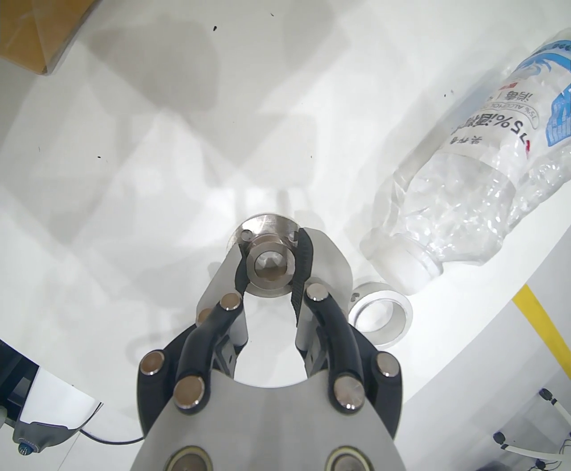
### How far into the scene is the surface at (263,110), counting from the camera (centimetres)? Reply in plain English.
It's about 12.5cm away.

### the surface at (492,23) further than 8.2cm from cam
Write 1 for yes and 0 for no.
1

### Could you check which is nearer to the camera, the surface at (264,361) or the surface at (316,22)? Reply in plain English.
Closer: the surface at (316,22)

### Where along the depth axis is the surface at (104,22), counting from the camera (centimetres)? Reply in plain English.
Estimated at 10.7cm.

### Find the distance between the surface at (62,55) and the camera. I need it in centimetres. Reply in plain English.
Around 10.9cm.

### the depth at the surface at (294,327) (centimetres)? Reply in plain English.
15.9cm, roughly.

